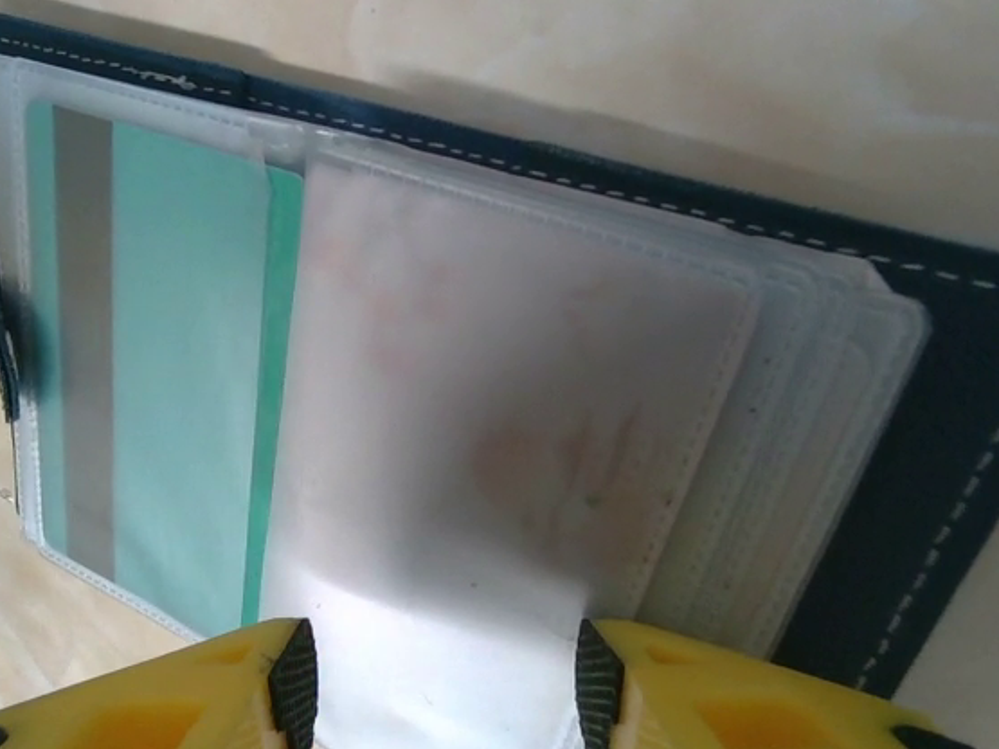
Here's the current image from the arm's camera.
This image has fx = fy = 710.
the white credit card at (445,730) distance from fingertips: 0.026 meters
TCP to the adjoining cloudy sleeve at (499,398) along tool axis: 0.011 meters
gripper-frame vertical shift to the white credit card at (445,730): 0.025 meters down
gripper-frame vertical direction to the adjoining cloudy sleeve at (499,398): up
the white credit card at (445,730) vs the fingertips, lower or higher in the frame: lower
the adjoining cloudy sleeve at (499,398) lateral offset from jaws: 0.006 meters right
